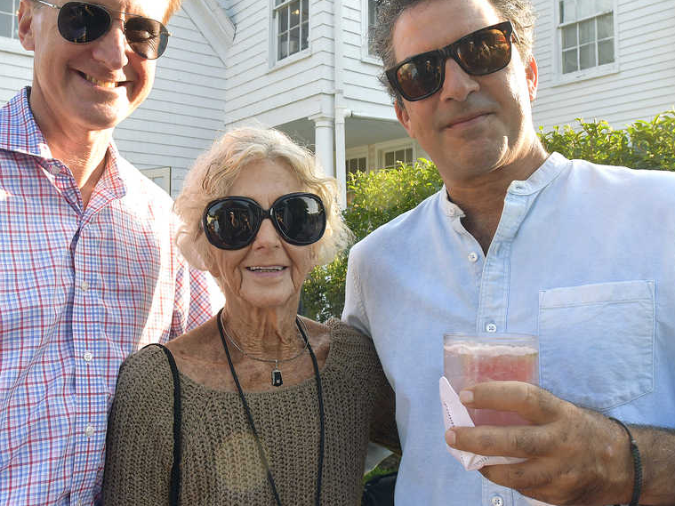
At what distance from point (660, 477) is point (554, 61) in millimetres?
11118

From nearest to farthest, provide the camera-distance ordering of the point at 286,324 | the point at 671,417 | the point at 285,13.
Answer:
the point at 671,417, the point at 286,324, the point at 285,13

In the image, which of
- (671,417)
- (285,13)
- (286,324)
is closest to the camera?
(671,417)

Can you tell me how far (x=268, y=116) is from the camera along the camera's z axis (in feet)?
34.4

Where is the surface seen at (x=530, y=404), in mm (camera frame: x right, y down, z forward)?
(308, 244, 1141)

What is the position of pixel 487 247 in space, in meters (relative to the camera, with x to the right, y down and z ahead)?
(0.38, -0.02, 1.79)

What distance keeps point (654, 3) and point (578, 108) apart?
1794 millimetres

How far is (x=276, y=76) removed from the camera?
1028cm

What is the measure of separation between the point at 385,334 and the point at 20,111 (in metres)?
1.25

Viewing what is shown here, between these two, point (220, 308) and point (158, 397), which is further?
point (220, 308)

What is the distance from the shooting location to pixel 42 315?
67.5 inches

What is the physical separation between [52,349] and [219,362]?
46 centimetres

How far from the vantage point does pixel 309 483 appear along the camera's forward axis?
72.0 inches

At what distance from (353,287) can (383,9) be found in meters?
0.86

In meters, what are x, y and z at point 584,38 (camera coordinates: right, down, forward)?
(3.93, -3.46, 11.16)

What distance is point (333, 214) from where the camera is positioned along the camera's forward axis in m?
2.15

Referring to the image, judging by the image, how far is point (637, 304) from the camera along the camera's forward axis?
1542 millimetres

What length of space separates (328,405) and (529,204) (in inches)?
30.3

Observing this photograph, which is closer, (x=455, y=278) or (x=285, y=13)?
(x=455, y=278)

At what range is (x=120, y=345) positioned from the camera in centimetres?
189

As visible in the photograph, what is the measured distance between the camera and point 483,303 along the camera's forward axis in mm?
1666
